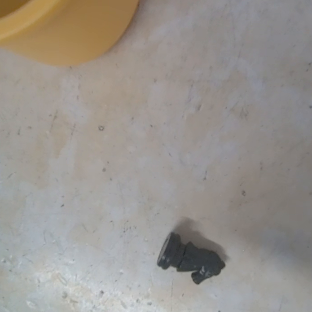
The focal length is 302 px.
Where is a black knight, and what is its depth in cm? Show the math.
Location: (190, 256)
Endpoints: (162, 247), (218, 274)
Apparent size = √((218 − 162)² + (274 − 247)²) = 62 px
Actual size ≈ 3.0 cm
Depth = focal length × actual size / apparent size = 302 × 3.0 / 62 = 14.6 cm
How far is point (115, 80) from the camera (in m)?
0.156
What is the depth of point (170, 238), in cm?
14.4
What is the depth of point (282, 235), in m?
0.147
